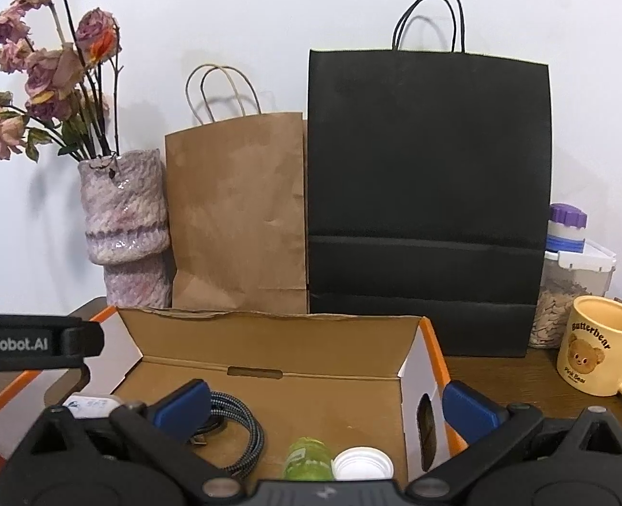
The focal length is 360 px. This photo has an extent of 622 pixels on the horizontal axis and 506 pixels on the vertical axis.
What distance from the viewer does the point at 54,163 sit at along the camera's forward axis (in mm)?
563

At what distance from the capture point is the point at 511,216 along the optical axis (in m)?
0.311

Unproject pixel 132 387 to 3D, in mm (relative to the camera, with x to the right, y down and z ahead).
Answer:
(-185, 131, 314)

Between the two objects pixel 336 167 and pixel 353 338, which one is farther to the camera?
pixel 336 167

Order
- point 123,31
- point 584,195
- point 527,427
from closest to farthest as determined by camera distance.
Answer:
point 527,427 < point 584,195 < point 123,31

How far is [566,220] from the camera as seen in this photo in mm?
307

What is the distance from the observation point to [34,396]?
0.212m

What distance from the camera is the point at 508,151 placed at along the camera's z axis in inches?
11.75

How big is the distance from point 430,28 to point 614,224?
0.373 m

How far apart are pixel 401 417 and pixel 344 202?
0.209 m

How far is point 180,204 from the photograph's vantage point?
464mm

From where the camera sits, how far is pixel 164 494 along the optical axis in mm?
47

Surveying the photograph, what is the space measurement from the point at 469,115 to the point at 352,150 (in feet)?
0.399

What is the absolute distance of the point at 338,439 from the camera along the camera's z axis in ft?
0.815

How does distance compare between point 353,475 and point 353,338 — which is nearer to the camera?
point 353,475

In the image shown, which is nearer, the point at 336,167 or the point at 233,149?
the point at 336,167

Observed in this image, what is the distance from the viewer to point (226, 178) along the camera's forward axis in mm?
427

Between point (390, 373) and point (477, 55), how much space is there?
32.6 centimetres

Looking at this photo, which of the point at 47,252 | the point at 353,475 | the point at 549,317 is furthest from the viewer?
the point at 47,252

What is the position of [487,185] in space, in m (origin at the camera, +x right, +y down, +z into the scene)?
(0.169, -0.069, 0.312)

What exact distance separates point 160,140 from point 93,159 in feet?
0.416

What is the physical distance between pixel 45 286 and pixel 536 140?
3.028 ft

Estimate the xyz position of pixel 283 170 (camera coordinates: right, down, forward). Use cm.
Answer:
(-3.3, -9.7, 41.2)
